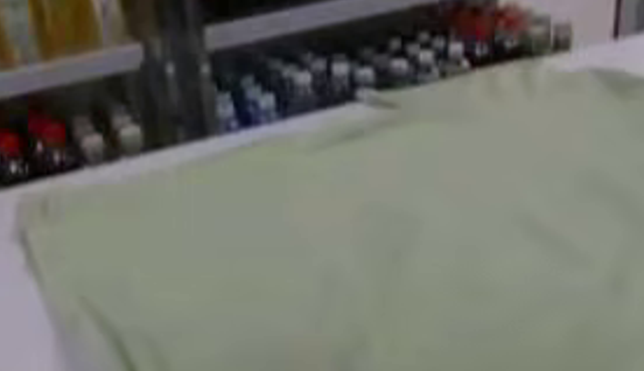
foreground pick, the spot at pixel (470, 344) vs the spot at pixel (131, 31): spot at pixel (470, 344)
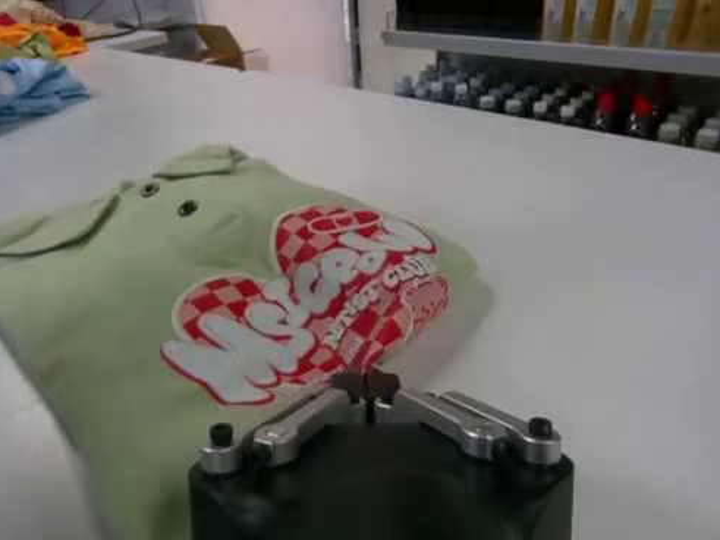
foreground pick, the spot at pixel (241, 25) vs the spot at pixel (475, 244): spot at pixel (475, 244)
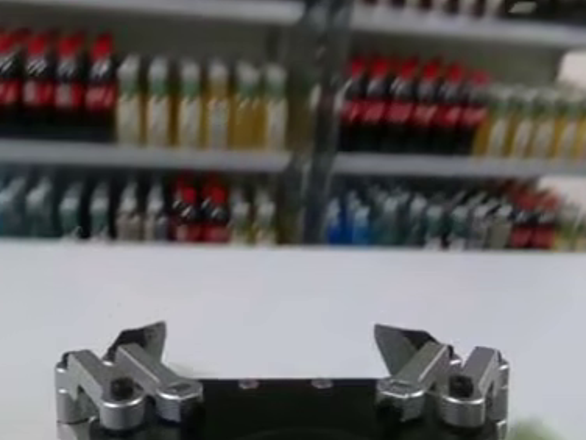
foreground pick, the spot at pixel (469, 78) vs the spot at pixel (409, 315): spot at pixel (409, 315)
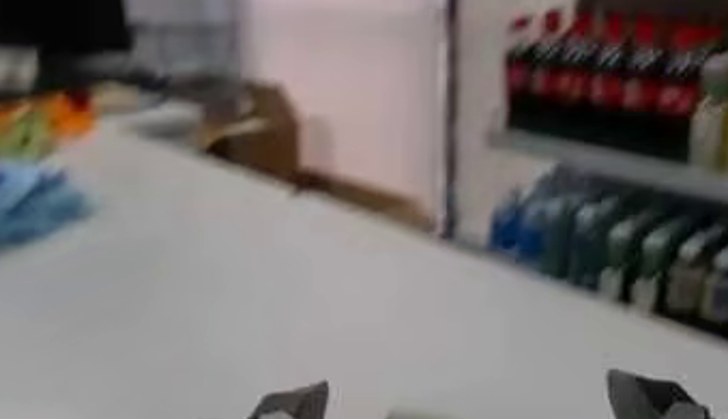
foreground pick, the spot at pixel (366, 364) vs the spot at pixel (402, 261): spot at pixel (366, 364)
